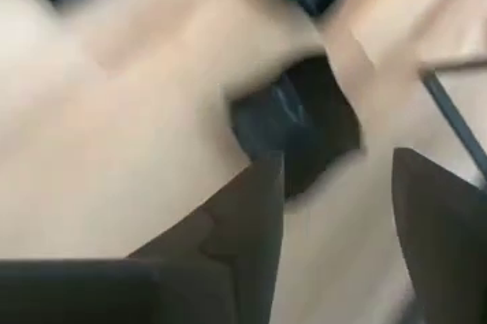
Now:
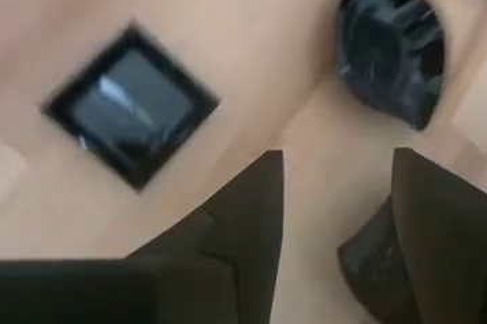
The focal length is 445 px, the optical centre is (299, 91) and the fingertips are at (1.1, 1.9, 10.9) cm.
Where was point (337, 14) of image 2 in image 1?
out of view
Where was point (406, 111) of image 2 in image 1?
[309, 3]
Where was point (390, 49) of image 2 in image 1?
out of view
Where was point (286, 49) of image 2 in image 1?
out of view
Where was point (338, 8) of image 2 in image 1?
out of view
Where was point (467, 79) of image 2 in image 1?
[371, 0]
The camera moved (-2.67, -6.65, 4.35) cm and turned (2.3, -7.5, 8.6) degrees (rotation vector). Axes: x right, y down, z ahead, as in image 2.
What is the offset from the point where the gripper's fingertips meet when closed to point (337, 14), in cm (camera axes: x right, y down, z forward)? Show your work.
Match in image 1: out of view, so can't triangulate
Depth ≈ 28.0 cm
Right of the camera = (x - centre x) × depth / focal length = (337 - 299) × 28.0 / 445 = 2.4 cm
Down from the camera = (y - centre y) × depth / focal length = (14 - 91) × 28.0 / 445 = -4.8 cm
From the fingertips = (right, down, depth) - fingertips = (2.4, -4.8, 28.0) - (1.1, 1.9, 10.9) = (1.3, -6.7, 17.1) cm
Would closing now pinch that exact spot? no
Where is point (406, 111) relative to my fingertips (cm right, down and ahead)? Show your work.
Match in image 1: (309, 3)
Lens distortion: small
Corrected for the turn = (309, 3) rotated by (-2.3, 7.5, -8.6) degrees = (355, 16)
Disparity in y = 16 - 111 = -95 px
Pixels from centre = 16 - 91 = -75 px
Depth = (focal length × move down - pixels from centre × move ahead) / disparity = (445 × (-6.65) - (-75) × 4.35) / (-95) = (-2959.25 - (-326.25)) / (-95) = -2633 / (-95) = 27.7 cm
Right of the camera = (x - centre x) × depth / focal length = (406 - 299) × 27.7 / 445 = 6.7 cm
Down from the camera = (y - centre y) × depth / focal length = (111 - 91) × 27.7 / 445 = 1.2 cm
From the fingertips = (right, down, depth) - fingertips = (6.7, 1.2, 27.7) - (1.1, 1.9, 10.9) = (5.6, -0.7, 16.8) cm
Would closing now pinch that exact spot? no
